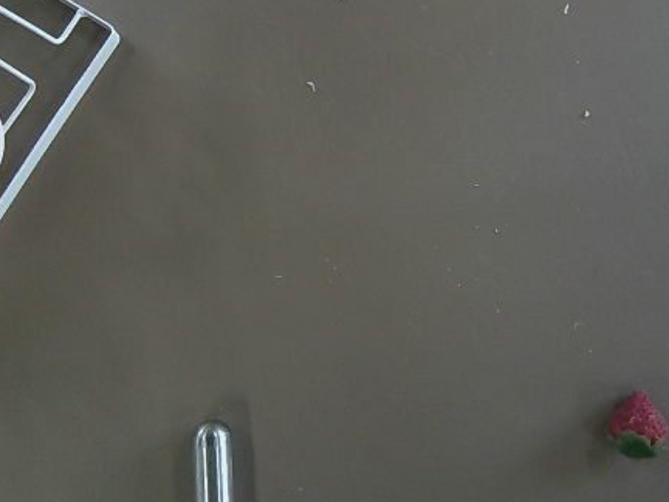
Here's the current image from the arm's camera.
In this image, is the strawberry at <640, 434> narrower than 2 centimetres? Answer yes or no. No.
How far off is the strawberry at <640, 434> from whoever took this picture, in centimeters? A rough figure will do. 41
